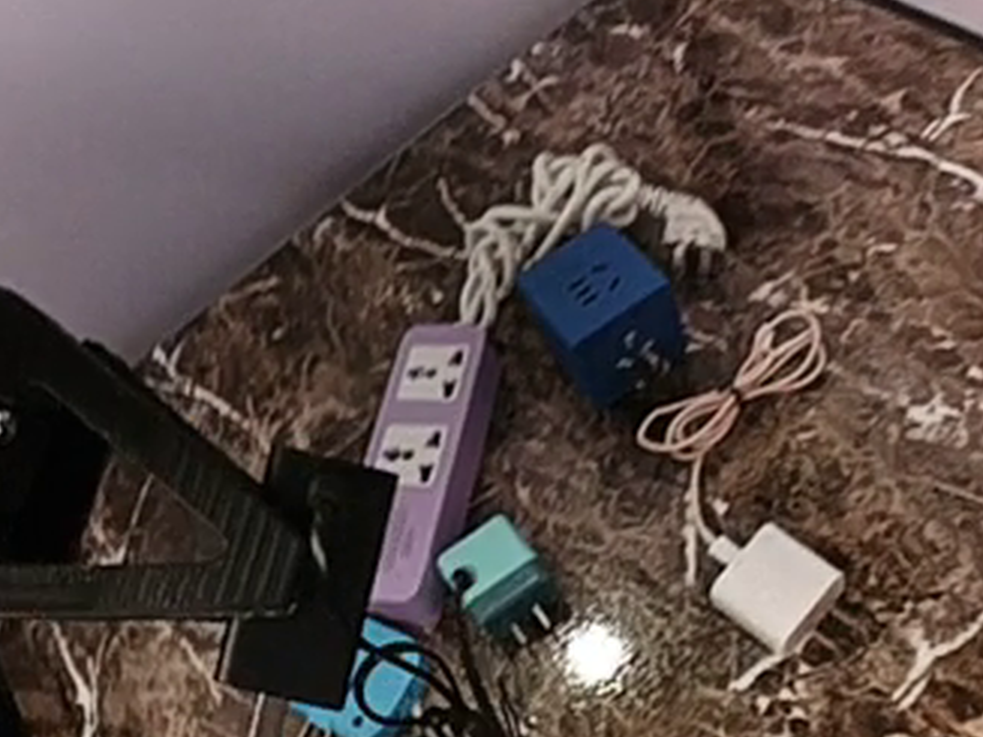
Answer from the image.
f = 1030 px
If the plug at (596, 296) stays put and the white charger is nudged sideways toward it, is the white charger nudged left or right?
(a) left (b) right
Answer:
(a)
Suppose the white charger is pushed on its left side, camera view. Does it slide toward the plug?
(a) yes (b) no
Answer:
(b)
